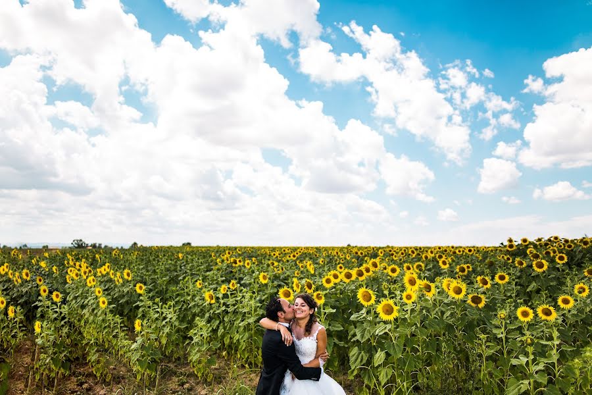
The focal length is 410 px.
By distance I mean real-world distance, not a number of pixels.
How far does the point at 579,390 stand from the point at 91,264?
1578cm

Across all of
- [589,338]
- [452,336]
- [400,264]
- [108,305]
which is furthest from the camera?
[400,264]

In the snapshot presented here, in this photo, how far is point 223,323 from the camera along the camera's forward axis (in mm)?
7629

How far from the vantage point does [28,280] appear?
1068 centimetres

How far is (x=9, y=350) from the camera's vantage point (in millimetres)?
8156

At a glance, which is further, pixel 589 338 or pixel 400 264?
pixel 400 264

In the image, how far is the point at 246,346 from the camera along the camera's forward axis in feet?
23.6

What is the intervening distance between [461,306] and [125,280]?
308 inches

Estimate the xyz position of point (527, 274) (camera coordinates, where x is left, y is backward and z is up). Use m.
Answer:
(-5.89, -10.42, -1.97)

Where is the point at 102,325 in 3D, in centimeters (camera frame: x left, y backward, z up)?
(382, -806, -252)

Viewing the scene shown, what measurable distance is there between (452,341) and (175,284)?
7425 mm

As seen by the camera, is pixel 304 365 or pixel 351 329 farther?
pixel 351 329

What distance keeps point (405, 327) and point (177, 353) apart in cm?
464

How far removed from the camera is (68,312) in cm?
885

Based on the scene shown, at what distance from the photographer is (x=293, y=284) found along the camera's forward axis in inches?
297

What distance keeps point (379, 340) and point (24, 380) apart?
245 inches

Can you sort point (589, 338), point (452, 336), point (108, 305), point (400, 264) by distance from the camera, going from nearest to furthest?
point (452, 336), point (589, 338), point (108, 305), point (400, 264)

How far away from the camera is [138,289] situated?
28.5 ft

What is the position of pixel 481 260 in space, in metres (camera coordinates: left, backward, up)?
(-5.76, -12.72, -1.95)

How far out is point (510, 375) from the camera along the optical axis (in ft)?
18.9

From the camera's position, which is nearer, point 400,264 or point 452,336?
point 452,336

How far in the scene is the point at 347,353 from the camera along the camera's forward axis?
6.91 meters

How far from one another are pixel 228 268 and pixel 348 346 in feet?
17.8
